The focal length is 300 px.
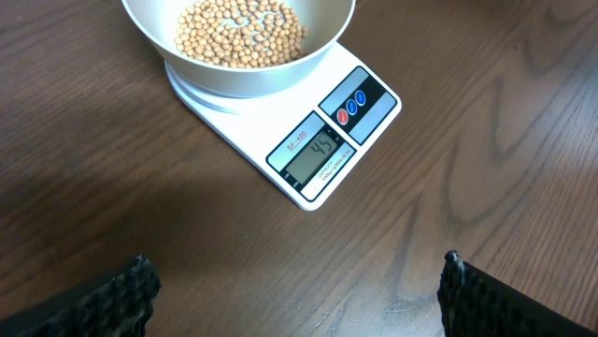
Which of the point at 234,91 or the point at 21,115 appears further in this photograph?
the point at 21,115

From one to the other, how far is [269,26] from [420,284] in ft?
0.88

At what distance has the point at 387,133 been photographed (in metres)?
0.31

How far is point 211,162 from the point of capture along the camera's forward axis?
0.896 feet

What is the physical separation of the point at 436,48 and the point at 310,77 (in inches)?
6.89

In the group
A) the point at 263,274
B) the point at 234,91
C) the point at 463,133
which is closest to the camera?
the point at 234,91

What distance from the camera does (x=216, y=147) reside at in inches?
10.97

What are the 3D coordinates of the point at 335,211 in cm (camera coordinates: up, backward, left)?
(-3.8, -27.4, -3.1)

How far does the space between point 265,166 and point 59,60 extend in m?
0.23

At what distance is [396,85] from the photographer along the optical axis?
33.0 cm

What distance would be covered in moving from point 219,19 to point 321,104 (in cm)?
12.2

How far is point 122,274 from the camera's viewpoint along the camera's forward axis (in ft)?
0.27

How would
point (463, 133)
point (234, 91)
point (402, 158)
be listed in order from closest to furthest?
point (234, 91)
point (402, 158)
point (463, 133)

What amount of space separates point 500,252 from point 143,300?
0.999 ft

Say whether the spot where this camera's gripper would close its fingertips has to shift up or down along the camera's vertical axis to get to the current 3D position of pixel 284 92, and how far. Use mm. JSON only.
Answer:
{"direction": "up", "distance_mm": 98}

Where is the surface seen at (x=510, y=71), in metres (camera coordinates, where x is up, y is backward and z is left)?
(0.116, -0.362, -0.251)

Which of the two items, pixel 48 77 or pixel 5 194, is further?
pixel 48 77

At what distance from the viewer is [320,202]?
262 millimetres

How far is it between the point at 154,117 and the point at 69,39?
0.12 meters

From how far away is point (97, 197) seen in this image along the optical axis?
25.0 centimetres

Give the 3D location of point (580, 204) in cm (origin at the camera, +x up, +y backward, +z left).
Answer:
(-3.7, -31.2, -29.0)

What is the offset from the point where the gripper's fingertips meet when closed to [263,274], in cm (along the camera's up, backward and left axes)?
(-5.3, -15.2, 3.1)

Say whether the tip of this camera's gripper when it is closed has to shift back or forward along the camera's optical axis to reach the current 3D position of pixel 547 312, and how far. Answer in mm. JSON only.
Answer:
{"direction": "back", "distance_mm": 31}

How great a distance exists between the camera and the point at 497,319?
0.07 metres

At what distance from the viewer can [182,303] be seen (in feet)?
0.76

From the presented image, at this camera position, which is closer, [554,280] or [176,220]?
[176,220]

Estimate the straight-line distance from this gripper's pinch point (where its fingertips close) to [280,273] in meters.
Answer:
0.16
